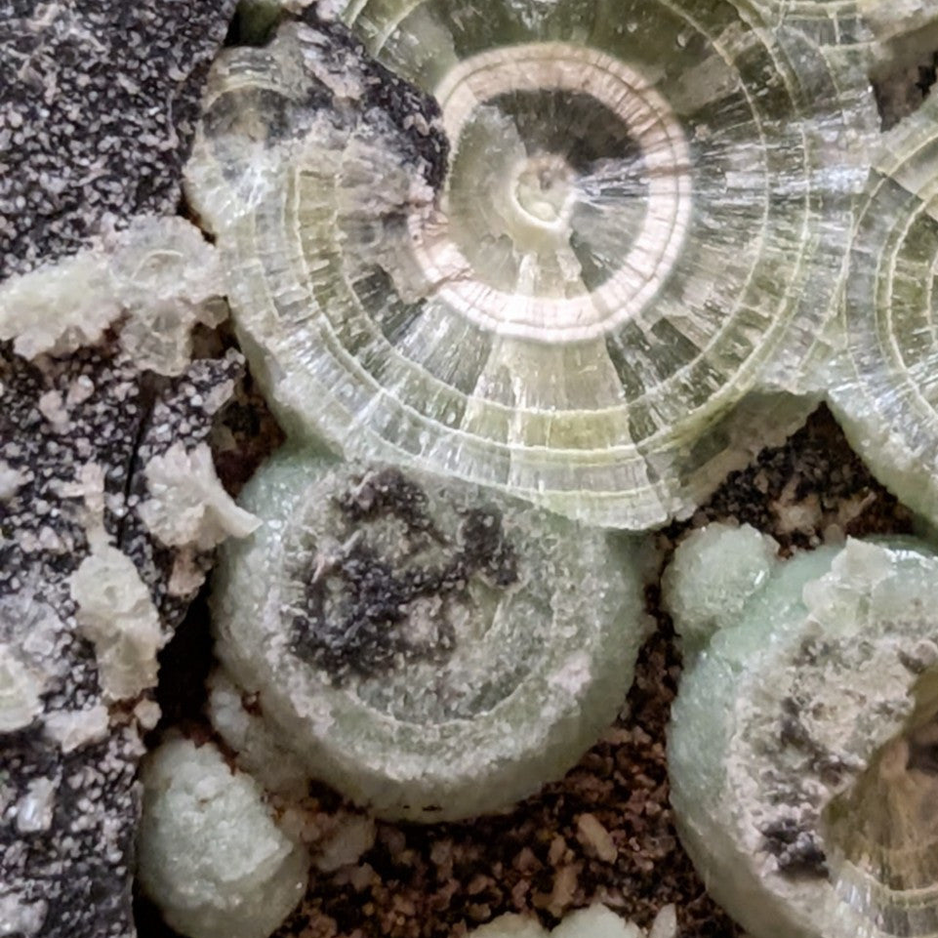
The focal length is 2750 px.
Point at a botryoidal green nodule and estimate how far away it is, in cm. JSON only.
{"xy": [426, 633], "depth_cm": 5.9}
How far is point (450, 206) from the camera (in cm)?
6.1
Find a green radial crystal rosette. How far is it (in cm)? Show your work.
Pixel: (544, 223)
Edges: (225, 256), (858, 185)
Size in the image = √((858 - 225)² + (256 - 185)²) = 637 px
Real size ≈ 1.4 cm
Distance = focal length × real size / size in the image = 2750 × 1.4 / 637 = 6.0 cm
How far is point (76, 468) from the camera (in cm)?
5.8
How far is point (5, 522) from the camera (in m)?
0.057
